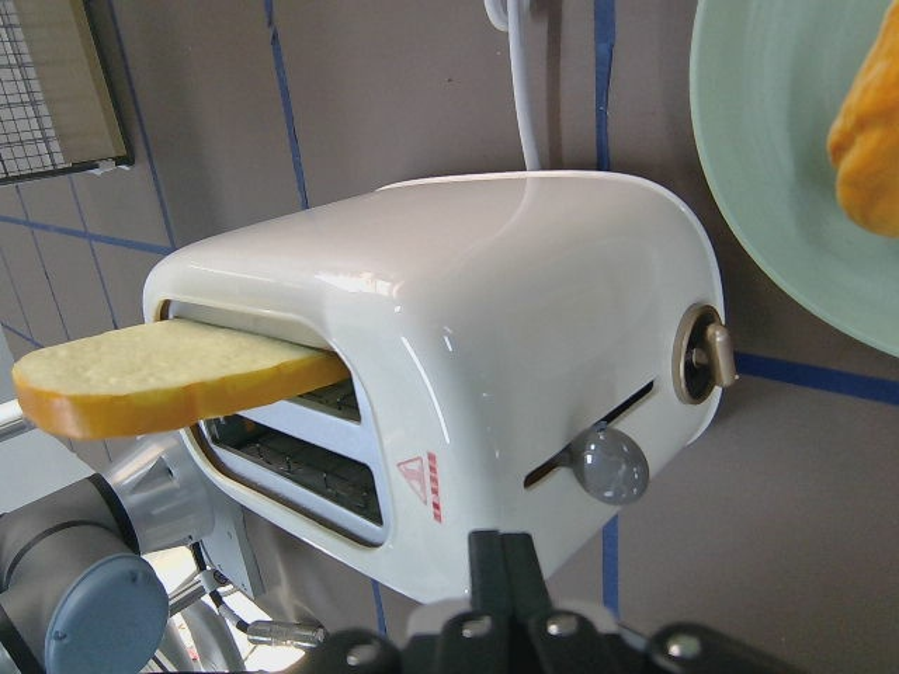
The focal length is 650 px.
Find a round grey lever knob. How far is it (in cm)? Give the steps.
Location: (610, 466)
Endpoints: (579, 434), (639, 495)
Size in the image = sqrt((639 - 579)**2 + (495 - 434)**2) = 86 px
Actual size ~ 2.3 cm
Depth = focal length * actual size / size in the image = 650 * 2.3 / 86 = 17.4 cm
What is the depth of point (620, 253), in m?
0.229
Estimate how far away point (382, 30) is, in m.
0.362
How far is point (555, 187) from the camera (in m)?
0.274
